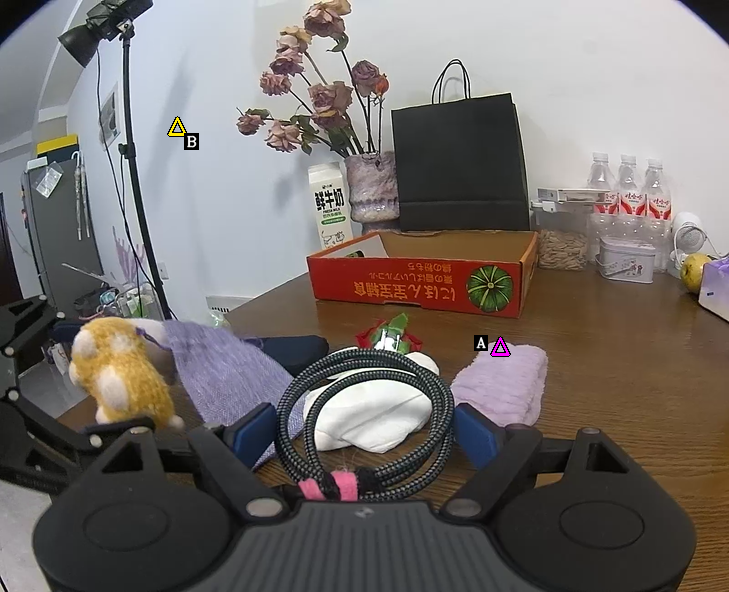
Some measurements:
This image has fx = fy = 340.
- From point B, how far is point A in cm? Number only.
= 143.4
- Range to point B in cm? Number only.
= 103.4
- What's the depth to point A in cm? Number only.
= 25.3
